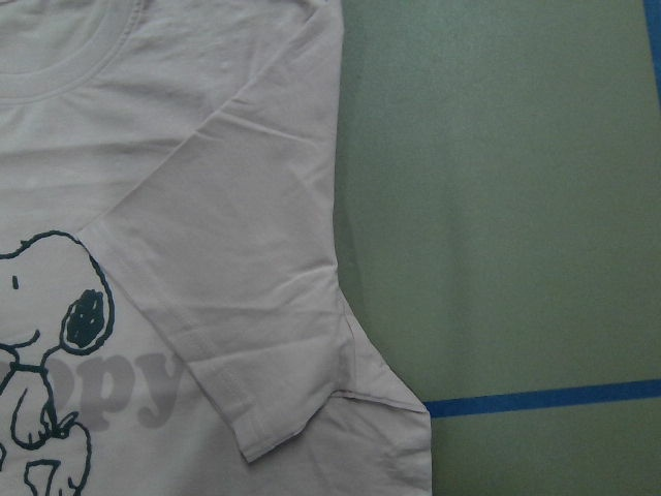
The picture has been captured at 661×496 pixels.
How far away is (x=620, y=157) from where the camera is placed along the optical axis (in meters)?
0.271

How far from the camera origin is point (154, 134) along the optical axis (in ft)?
0.978

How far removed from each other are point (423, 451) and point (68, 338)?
0.733 feet

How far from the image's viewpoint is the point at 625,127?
27.2 centimetres

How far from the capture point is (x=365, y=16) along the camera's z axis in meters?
0.290

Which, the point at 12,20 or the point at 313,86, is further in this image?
the point at 12,20

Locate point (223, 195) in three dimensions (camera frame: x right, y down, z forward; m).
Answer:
(-0.066, -0.031, 0.292)

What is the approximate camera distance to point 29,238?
0.991ft

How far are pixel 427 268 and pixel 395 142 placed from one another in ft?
0.253

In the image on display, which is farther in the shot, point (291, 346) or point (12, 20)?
point (12, 20)

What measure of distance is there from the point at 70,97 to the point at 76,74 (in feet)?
0.050

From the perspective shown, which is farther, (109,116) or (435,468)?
(109,116)

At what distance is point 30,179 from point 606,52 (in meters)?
0.360

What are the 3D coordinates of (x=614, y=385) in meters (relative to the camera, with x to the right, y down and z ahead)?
(0.156, 0.077, 0.264)

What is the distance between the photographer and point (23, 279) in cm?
30.0

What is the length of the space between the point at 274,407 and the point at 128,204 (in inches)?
6.01

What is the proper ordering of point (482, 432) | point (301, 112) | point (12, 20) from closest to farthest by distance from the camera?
point (482, 432)
point (301, 112)
point (12, 20)

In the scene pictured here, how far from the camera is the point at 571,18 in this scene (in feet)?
0.915

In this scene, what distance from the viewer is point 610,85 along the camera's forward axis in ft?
0.900

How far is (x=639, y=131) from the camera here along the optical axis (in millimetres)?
271

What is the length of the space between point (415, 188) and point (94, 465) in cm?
25.4

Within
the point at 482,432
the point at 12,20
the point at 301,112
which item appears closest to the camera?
the point at 482,432

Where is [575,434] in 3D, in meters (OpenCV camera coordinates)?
(0.136, 0.105, 0.265)
